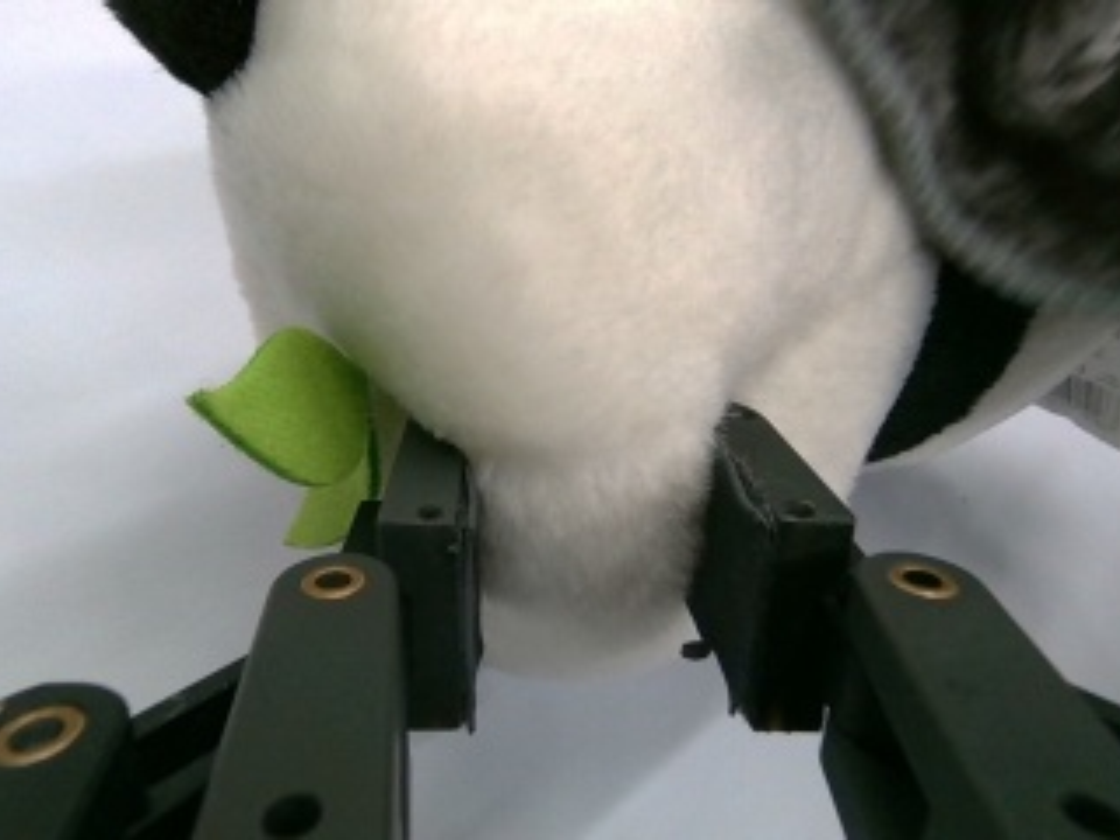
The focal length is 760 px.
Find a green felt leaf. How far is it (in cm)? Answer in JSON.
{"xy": [288, 411], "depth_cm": 8.6}
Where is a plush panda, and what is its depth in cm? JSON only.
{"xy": [621, 215], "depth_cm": 8.0}
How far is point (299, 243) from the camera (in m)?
0.083
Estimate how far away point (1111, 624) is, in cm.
24.2
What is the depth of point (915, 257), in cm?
11.2
